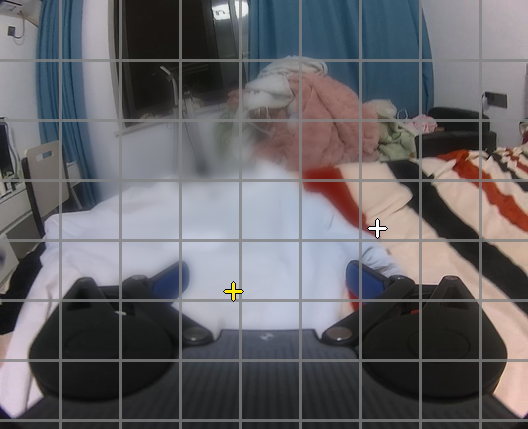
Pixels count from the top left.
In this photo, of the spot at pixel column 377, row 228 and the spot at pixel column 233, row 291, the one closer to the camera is the spot at pixel column 233, row 291.
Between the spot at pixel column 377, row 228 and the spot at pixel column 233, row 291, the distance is 23 centimetres.
